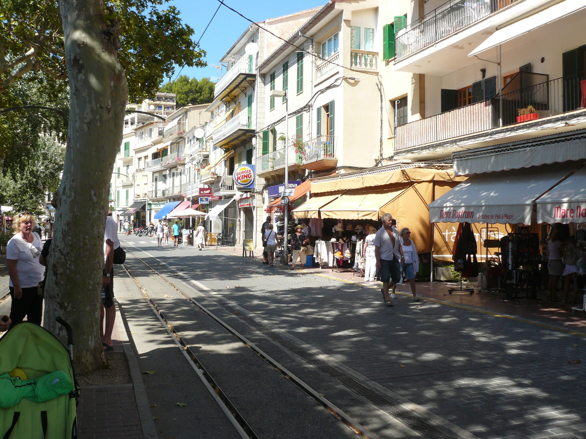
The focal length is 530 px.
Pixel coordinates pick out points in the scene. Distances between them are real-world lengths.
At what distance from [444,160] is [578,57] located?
519cm

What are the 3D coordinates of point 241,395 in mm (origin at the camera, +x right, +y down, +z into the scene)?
(-502, 1730, 5242)

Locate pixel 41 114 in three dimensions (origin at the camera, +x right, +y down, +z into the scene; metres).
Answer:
(-10.48, -4.37, 22.22)

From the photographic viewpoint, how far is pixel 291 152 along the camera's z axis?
2739 cm

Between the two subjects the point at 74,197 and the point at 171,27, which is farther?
the point at 171,27

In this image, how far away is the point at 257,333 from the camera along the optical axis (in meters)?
8.19

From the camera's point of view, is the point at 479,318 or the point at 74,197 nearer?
the point at 74,197

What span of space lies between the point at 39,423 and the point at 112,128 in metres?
2.96

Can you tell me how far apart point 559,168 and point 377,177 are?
647 cm

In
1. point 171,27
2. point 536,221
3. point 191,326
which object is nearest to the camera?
point 191,326

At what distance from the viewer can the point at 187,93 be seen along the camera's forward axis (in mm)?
70812

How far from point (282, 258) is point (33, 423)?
18337 mm

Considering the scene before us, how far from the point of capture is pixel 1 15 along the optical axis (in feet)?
43.2

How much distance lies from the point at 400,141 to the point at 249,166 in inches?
583

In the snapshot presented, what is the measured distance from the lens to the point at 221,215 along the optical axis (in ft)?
134

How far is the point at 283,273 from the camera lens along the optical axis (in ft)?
58.5

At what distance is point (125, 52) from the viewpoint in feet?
46.2

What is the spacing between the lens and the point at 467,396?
515cm

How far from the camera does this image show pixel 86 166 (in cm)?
502

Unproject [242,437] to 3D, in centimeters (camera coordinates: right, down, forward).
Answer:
(-40, 172, 420)

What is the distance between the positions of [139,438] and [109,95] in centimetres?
317

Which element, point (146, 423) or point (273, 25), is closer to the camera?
point (146, 423)

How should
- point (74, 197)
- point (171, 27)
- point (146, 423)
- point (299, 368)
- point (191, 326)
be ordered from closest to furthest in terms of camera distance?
point (146, 423), point (74, 197), point (299, 368), point (191, 326), point (171, 27)
